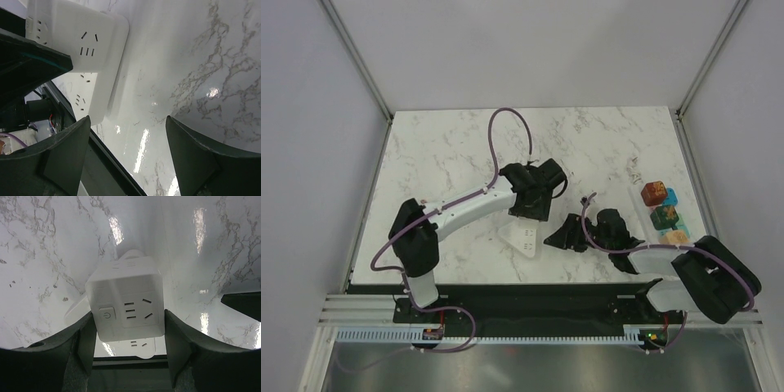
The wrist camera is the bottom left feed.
Going straight from the white cube socket at x=126, y=304 to the surface at x=159, y=253 covers 9.9cm.
The white cube socket at x=126, y=304 sits 12.5cm from the camera.
Of the two, the surface at x=125, y=320 and the surface at x=251, y=311, the one nearest the camera is the surface at x=125, y=320.
From where the picture was taken, the surface at x=78, y=208 is about 18.3cm away.
The distance from the surface at x=251, y=311 to the surface at x=78, y=208 is 23.5cm.
Comparing how far the surface at x=247, y=232 and the surface at x=153, y=382 are from the camera, the nearer is the surface at x=247, y=232.
Measured from the camera, the closer of the surface at x=112, y=264 and the surface at x=159, y=253 is the surface at x=112, y=264.
